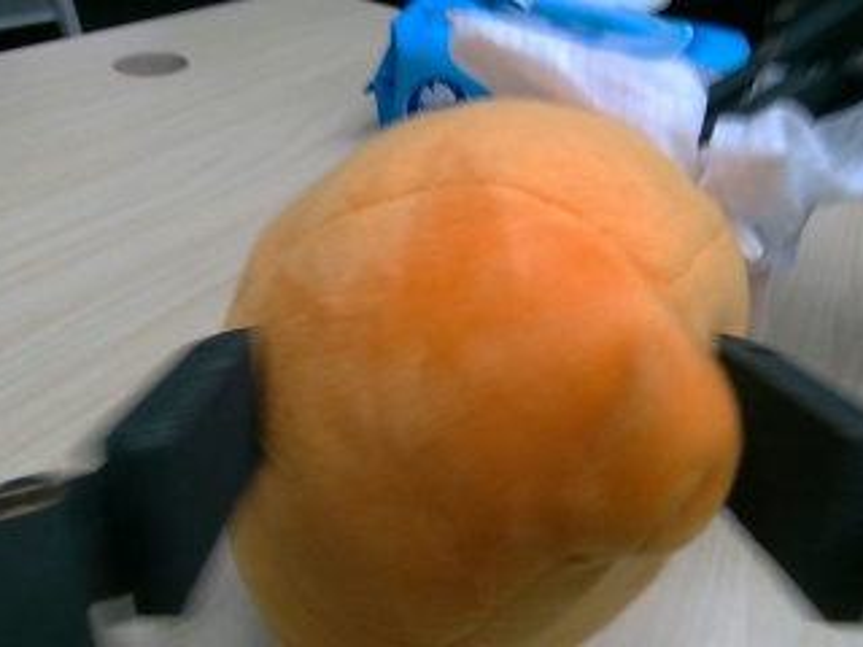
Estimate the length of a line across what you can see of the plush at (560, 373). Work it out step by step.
True size ~ 6.2 cm
Opposite edges: (265, 373), (721, 373)
Apparent size = 721 - 265 = 456 px
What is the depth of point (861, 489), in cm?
6.2
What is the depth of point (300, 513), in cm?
8.2
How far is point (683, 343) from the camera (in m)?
0.073
